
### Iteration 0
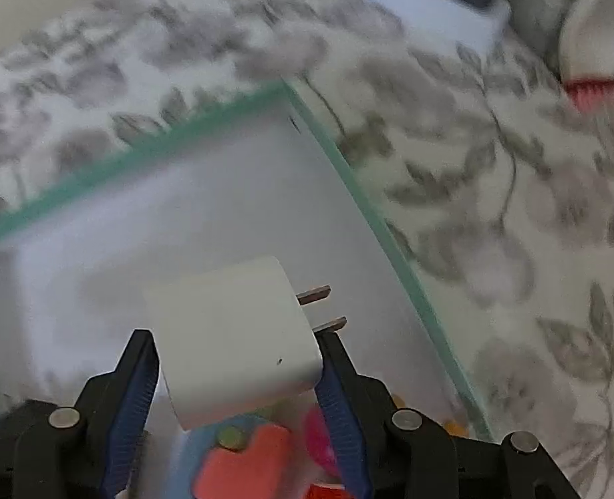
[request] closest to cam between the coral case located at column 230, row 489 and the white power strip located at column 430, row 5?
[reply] The coral case
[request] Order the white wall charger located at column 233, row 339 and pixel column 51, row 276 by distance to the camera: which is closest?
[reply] The white wall charger located at column 233, row 339
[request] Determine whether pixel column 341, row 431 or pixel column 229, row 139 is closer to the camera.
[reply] Pixel column 341, row 431
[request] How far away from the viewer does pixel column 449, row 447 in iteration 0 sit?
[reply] Approximately 72 millimetres
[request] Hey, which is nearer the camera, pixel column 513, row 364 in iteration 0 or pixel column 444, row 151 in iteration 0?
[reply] Pixel column 513, row 364 in iteration 0

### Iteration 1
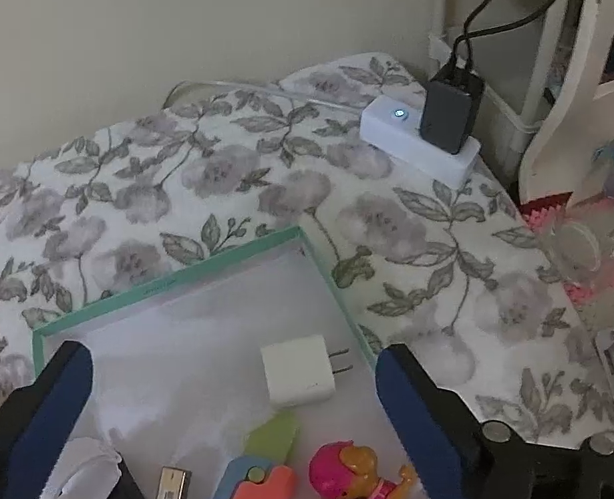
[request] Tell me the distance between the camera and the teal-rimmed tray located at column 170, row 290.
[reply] Approximately 304 millimetres

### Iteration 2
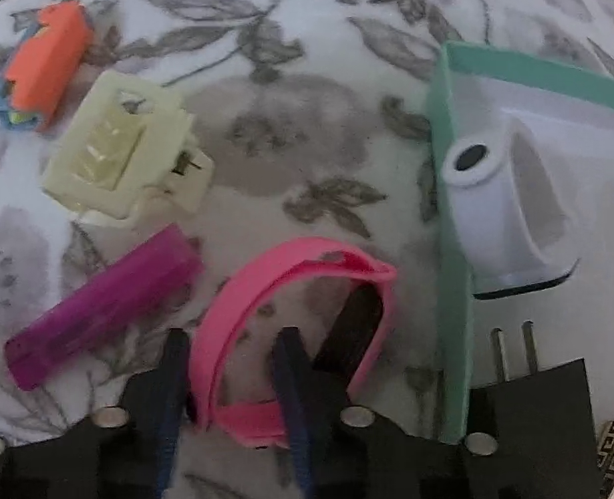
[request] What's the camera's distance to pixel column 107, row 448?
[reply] Approximately 65 millimetres
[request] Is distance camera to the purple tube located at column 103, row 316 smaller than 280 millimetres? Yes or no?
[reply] Yes
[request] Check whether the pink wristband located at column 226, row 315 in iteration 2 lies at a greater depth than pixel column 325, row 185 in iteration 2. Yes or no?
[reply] No
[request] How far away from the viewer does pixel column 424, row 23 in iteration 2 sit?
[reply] Approximately 173 millimetres
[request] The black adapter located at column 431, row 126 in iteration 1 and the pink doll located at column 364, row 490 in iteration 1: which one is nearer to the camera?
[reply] The pink doll
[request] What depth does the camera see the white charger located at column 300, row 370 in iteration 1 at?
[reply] Approximately 254 millimetres
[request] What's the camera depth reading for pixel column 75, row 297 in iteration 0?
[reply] Approximately 202 millimetres
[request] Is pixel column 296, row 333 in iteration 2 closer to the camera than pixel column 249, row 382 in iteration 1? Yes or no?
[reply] Yes
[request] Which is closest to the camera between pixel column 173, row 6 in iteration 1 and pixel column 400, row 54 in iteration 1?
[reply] Pixel column 173, row 6 in iteration 1
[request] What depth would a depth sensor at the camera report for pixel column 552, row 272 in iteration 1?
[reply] Approximately 316 millimetres
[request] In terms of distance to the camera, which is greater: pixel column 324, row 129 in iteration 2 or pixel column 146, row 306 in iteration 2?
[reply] Pixel column 324, row 129 in iteration 2
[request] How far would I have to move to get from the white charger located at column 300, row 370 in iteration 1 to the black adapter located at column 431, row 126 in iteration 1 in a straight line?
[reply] Approximately 232 millimetres
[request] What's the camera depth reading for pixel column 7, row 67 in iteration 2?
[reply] Approximately 145 millimetres
